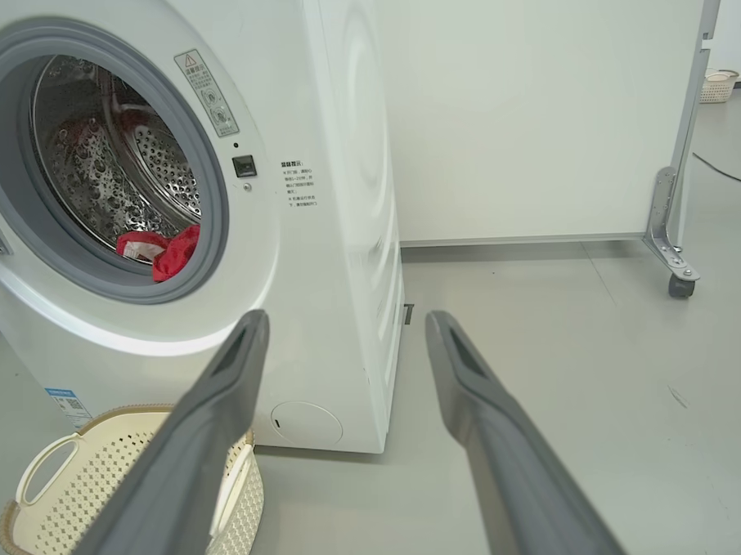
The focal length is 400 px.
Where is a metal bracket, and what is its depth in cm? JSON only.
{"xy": [656, 238], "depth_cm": 92.7}
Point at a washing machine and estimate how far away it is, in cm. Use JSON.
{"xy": [82, 117], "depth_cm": 63.0}
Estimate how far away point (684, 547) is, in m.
0.461
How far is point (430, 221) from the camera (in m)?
1.035
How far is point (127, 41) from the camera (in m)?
0.364
